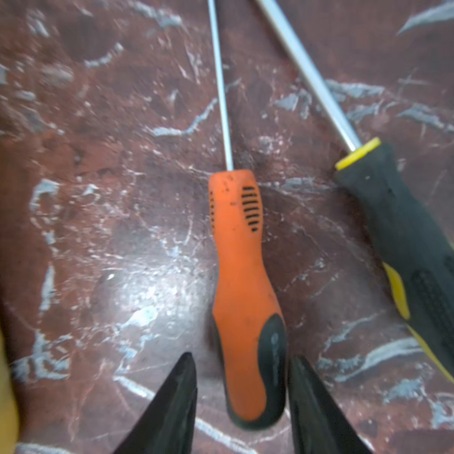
Input: The screwdriver @ [444, 300] — how much sideways and how much up or down to line up? (Unit: centimetres)
Output: right by 5.8; up by 3.7
